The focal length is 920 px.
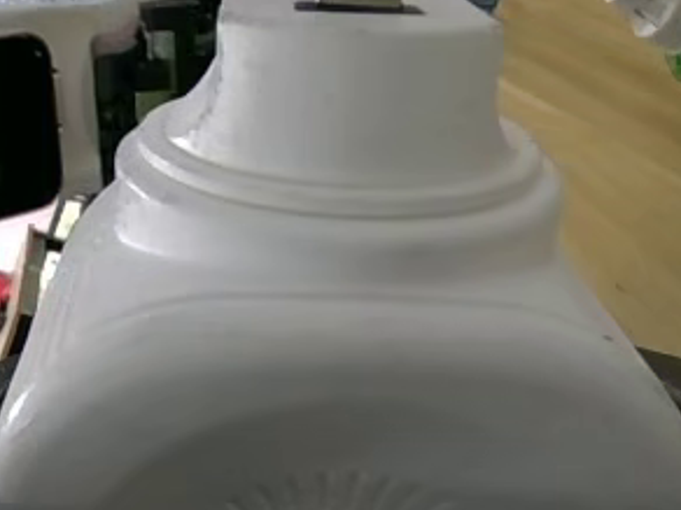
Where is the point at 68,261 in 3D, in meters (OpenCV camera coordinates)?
(-0.024, 0.001, 0.078)

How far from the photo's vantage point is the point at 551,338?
0.07 metres

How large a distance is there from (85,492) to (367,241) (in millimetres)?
27

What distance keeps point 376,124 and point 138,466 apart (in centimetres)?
3.0

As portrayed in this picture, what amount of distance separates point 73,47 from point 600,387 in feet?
0.55

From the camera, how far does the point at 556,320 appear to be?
0.225 feet

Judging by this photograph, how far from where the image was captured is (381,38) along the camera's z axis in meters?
0.06

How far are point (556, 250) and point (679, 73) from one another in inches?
15.91

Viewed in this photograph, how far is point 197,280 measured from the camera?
0.07 m

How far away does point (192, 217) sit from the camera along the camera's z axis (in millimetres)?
69

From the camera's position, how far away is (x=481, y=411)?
0.07 metres

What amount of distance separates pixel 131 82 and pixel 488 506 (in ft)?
0.54

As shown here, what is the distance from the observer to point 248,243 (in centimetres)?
6.7

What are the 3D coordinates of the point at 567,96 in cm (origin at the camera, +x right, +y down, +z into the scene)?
(13.5, -9.5, 56.8)

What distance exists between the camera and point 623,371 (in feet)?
0.23

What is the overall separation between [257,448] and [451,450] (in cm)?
1.4

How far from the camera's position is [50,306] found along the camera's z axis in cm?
7.4

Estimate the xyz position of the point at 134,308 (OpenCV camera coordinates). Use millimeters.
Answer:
(-15, 4, 65)
